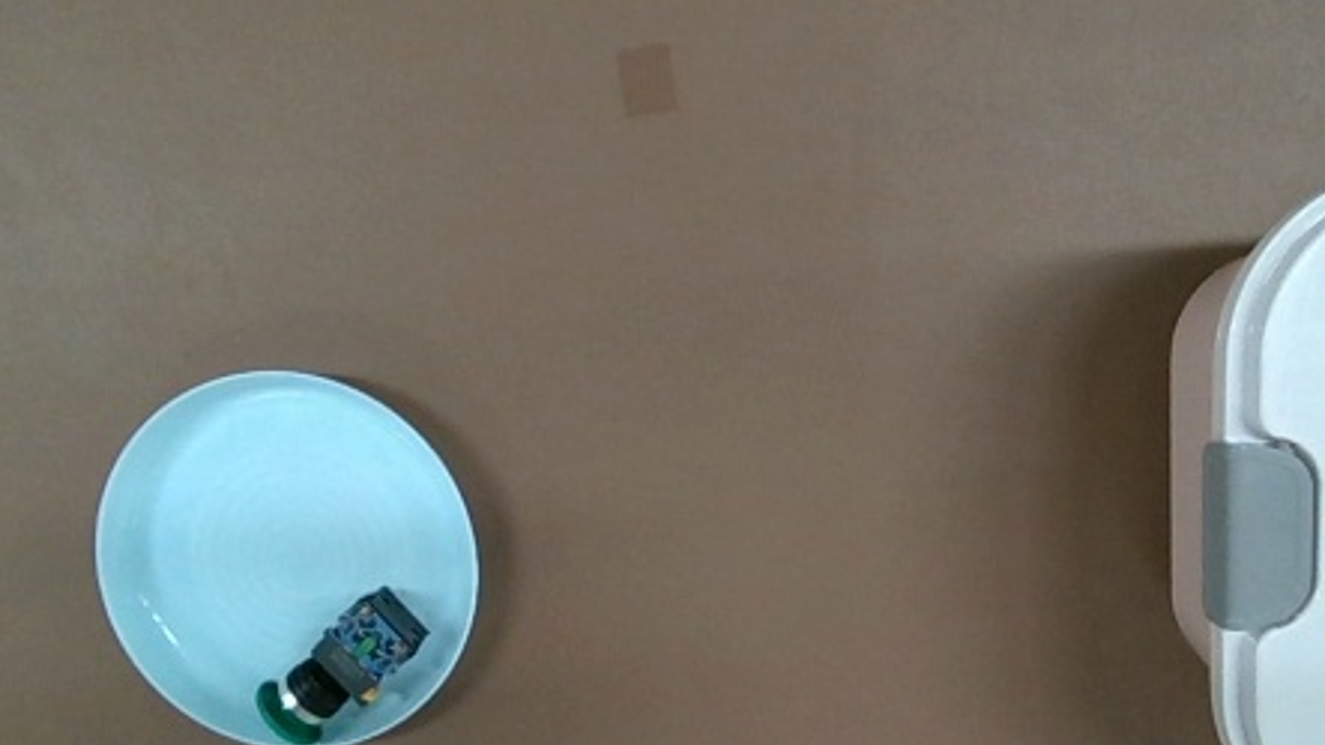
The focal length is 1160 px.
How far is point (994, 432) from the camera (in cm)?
54.4
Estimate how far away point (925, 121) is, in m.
0.522
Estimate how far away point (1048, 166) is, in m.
0.523
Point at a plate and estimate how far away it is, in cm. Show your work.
Location: (270, 498)
Opposite edges: (97, 560), (477, 560)
Size in the image = 477 - 97 = 380 px
Real size ~ 18.8 cm
Distance from the camera = focal length * real size / size in the image = 1160 * 18.8 / 380 = 57.4 cm
